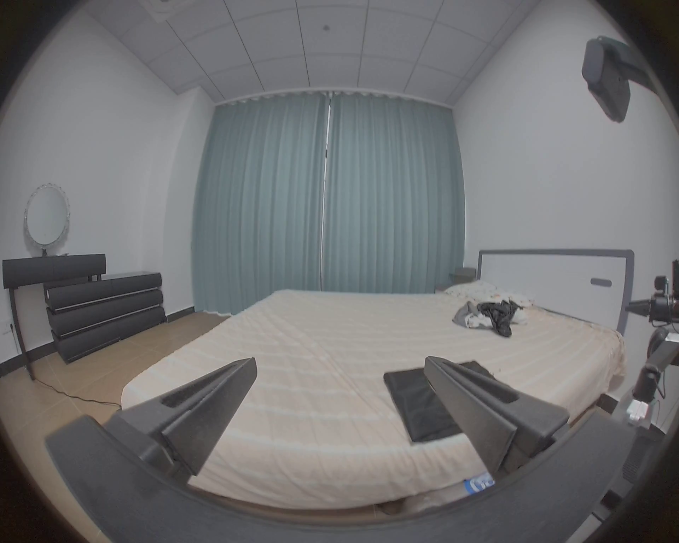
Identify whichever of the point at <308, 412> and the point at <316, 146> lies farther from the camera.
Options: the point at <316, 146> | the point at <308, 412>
the point at <316, 146>
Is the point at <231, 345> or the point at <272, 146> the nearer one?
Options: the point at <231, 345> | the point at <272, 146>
the point at <231, 345>
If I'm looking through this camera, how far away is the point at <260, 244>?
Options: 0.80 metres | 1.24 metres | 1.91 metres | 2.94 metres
1.91 metres
